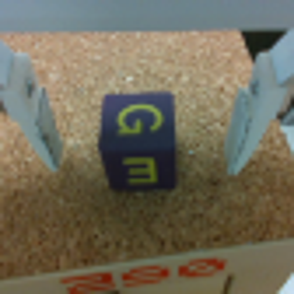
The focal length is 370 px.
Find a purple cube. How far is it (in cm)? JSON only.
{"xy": [145, 145], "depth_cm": 16.4}
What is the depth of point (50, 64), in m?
0.24
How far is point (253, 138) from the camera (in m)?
0.16
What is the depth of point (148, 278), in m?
0.18
